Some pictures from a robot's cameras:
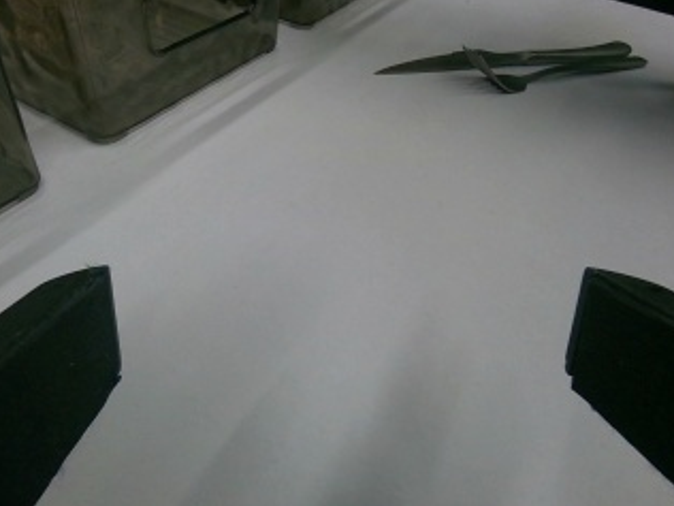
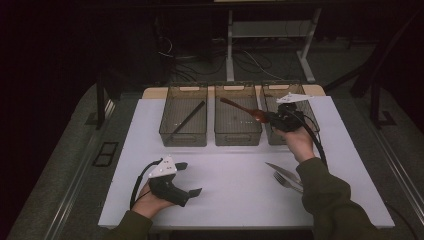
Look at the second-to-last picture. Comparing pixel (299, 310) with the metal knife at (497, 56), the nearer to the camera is pixel (299, 310).
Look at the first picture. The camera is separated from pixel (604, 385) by 81 millimeters.
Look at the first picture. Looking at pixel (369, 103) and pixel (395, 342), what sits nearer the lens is pixel (395, 342).
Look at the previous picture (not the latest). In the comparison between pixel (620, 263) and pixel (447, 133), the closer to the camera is pixel (620, 263).
